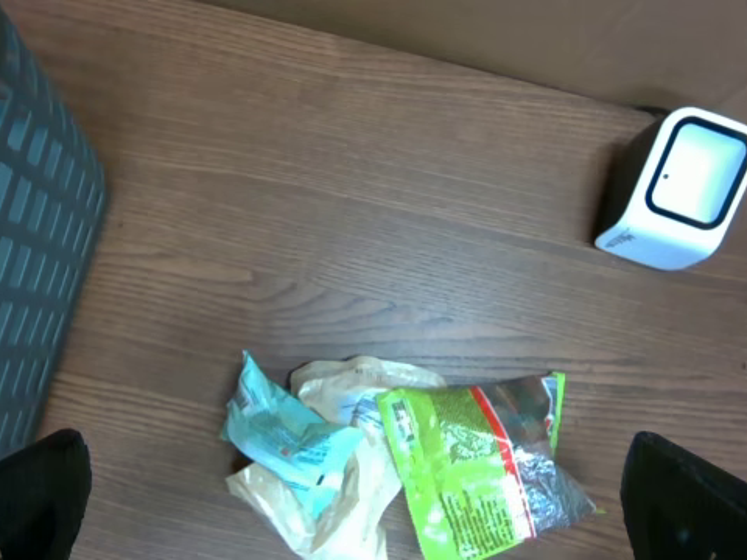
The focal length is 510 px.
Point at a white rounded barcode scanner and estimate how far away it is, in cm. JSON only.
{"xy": [687, 164], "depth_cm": 42.5}
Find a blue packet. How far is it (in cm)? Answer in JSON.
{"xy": [276, 430], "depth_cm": 38.0}
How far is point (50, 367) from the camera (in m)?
0.41
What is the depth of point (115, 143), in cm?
47.2
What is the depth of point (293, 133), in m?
0.49
